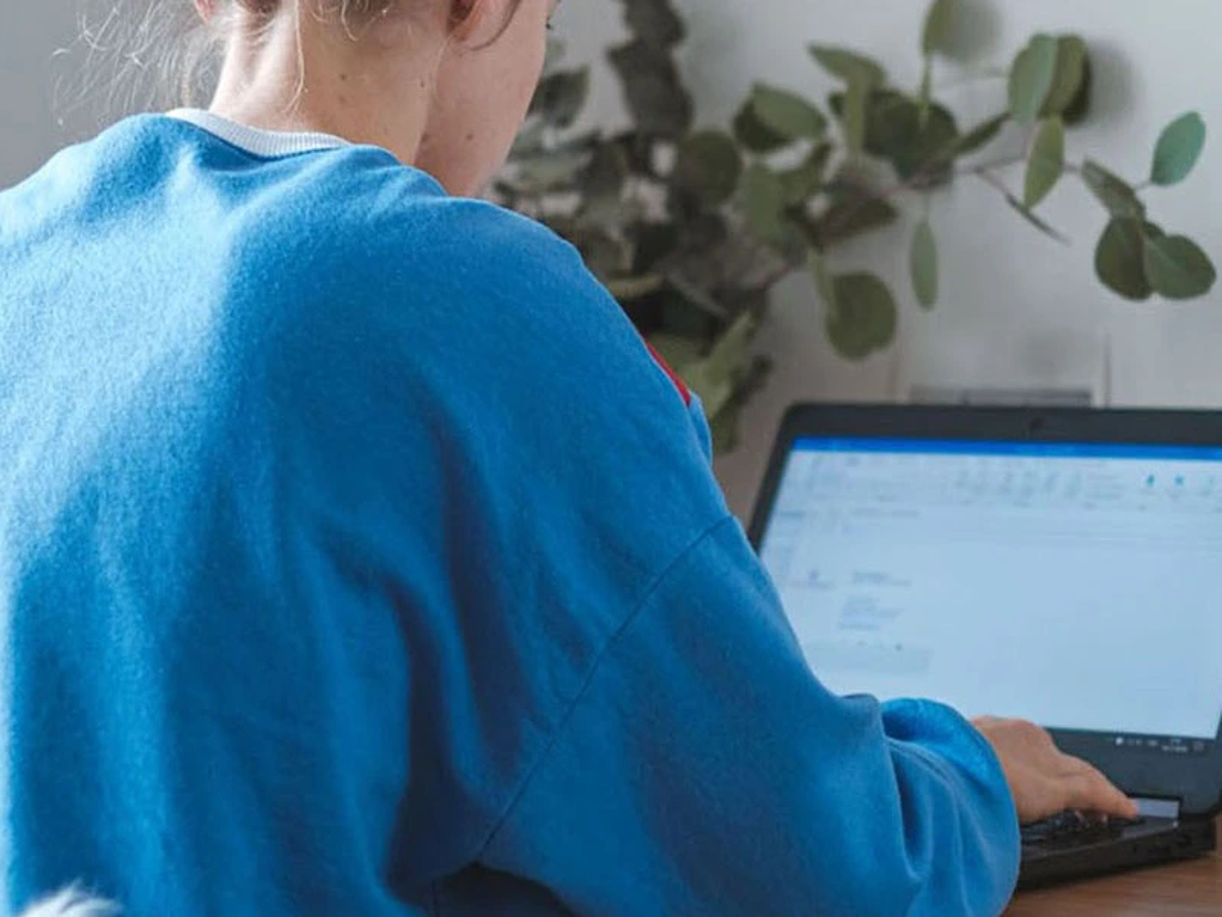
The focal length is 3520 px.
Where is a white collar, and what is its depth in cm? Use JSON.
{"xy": [258, 136], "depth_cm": 199.2}
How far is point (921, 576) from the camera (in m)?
2.740
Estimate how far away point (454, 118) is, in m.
2.183
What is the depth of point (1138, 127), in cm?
294.5
